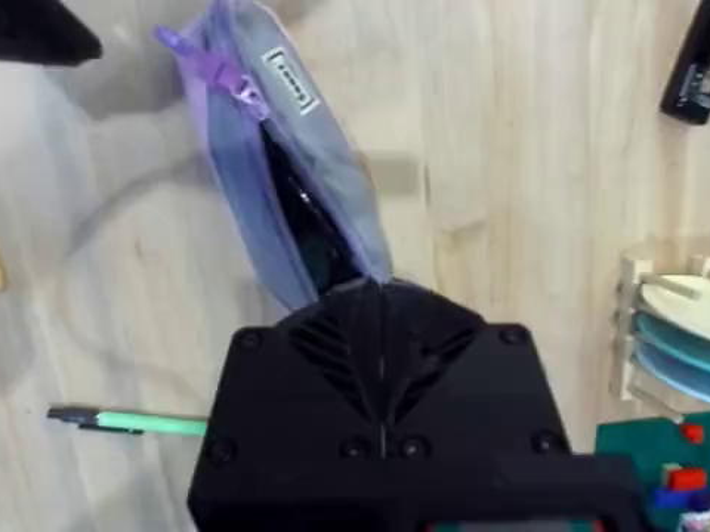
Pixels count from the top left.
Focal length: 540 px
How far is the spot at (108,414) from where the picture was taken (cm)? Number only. 39.6
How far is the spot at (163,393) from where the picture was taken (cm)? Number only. 40.6
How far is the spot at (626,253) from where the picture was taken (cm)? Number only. 45.3
